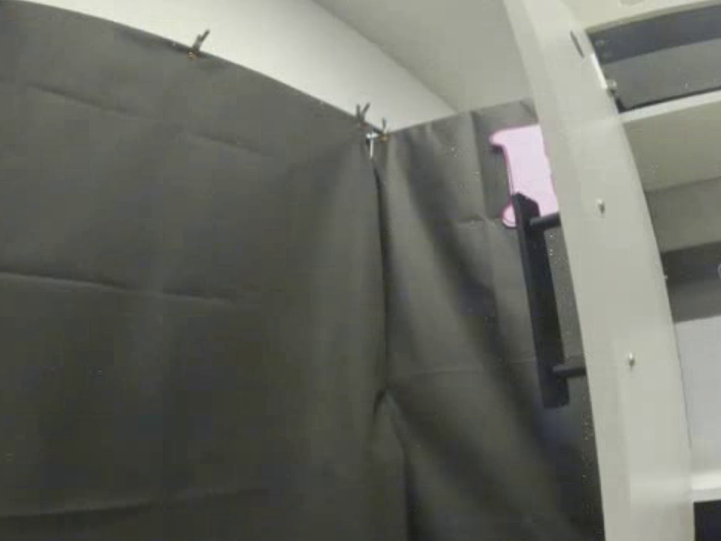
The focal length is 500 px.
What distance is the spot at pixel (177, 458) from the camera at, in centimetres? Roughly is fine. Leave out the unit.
73
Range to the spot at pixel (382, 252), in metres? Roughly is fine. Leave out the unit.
1.35
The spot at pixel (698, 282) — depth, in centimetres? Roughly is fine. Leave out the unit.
58
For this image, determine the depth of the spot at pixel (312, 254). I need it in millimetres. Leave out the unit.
1166
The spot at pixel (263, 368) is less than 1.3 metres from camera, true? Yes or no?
Yes.
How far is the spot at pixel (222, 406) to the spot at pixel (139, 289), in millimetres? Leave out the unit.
279
